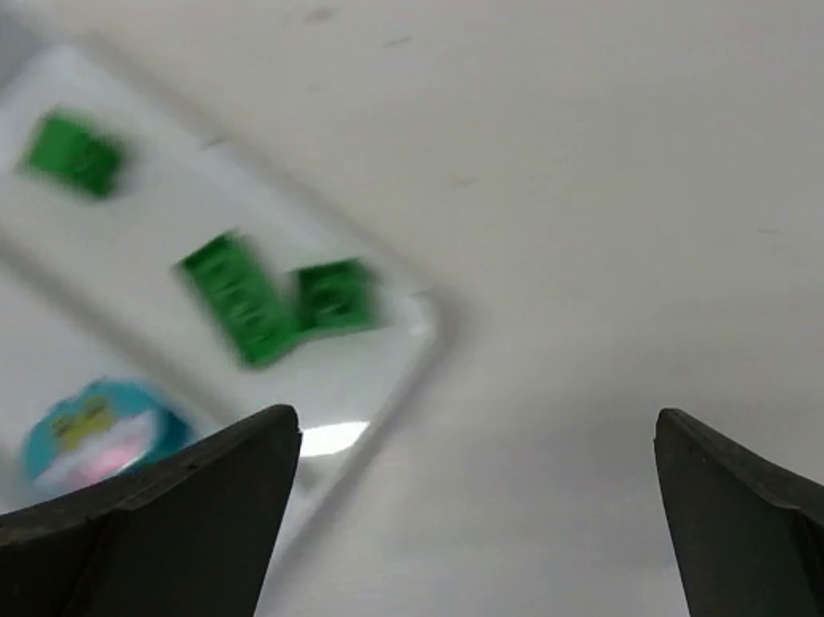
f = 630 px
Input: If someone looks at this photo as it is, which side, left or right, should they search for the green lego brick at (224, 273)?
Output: left
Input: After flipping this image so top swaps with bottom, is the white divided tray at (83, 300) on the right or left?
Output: left
